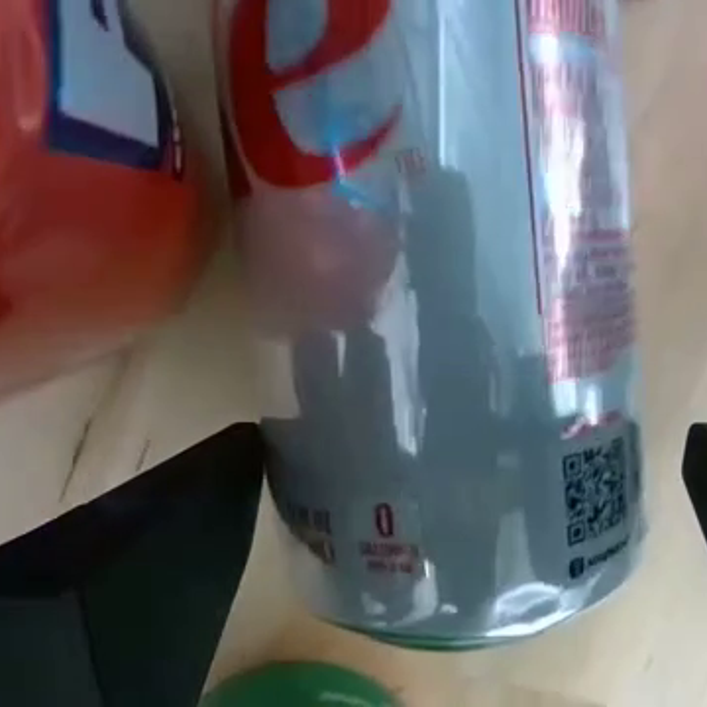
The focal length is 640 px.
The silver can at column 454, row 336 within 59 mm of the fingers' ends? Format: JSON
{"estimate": true}

